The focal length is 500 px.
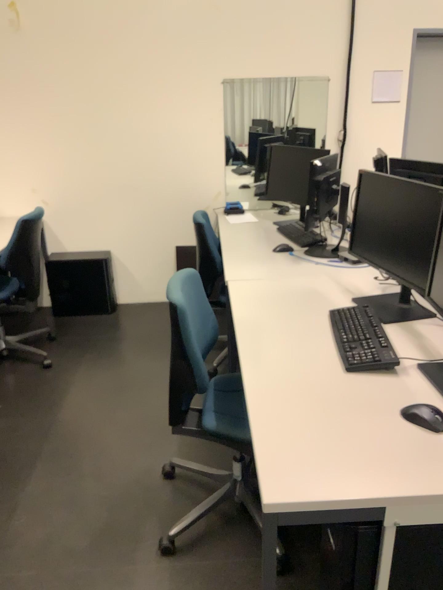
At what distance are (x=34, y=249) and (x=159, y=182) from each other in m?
1.20

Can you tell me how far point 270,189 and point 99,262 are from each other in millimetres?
1376

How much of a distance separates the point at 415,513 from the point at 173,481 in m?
1.24

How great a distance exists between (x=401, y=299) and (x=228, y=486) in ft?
3.35

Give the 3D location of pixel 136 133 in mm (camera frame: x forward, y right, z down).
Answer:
(3621, -617, -1133)

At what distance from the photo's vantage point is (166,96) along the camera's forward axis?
3.55m

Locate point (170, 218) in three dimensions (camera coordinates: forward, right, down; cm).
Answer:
(386, -39, -54)

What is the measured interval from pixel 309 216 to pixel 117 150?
4.92 feet

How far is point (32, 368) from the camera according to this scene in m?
3.06

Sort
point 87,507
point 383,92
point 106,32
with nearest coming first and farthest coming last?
point 87,507, point 106,32, point 383,92

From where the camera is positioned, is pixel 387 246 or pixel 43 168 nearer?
pixel 387 246

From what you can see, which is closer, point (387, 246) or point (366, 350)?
point (366, 350)

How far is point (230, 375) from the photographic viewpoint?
2.10m

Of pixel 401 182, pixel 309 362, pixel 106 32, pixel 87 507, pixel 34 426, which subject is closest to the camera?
pixel 309 362

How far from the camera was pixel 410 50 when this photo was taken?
12.1 feet

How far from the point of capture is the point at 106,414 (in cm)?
258

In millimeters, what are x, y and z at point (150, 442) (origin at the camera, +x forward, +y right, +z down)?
(2359, -336, 734)

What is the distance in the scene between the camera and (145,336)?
3.47m

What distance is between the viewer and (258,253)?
8.96 feet

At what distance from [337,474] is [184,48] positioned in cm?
318

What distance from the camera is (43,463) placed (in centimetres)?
224

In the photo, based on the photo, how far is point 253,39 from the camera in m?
3.45

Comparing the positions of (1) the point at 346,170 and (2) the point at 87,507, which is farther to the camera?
(1) the point at 346,170
